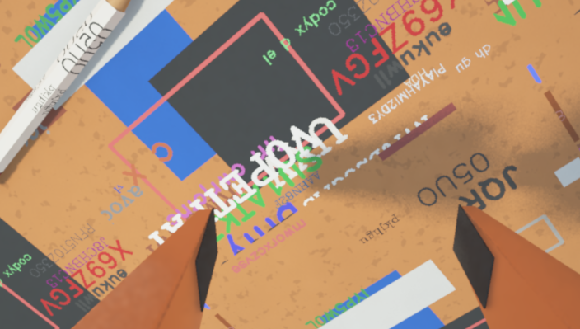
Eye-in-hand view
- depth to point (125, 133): 18.4 centimetres.
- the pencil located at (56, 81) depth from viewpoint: 16.8 centimetres.
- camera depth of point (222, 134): 18.3 centimetres.
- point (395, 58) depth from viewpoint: 17.0 centimetres.
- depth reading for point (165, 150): 18.6 centimetres.
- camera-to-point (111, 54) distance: 17.1 centimetres.
